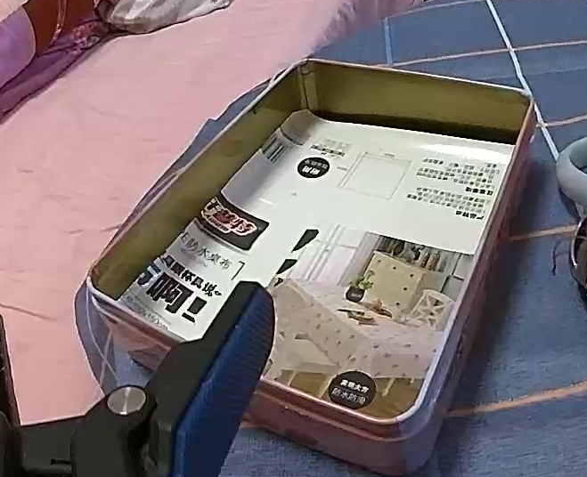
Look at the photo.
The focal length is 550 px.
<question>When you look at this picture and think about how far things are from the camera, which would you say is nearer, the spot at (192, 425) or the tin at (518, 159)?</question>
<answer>the spot at (192, 425)</answer>
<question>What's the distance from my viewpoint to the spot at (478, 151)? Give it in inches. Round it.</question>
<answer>12 in</answer>
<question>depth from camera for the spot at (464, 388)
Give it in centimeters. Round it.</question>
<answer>21 cm</answer>
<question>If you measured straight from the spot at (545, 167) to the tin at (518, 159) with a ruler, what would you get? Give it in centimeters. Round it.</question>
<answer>6 cm</answer>
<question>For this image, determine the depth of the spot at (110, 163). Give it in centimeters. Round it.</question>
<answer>67 cm</answer>
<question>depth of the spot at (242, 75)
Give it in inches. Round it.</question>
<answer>30 in</answer>
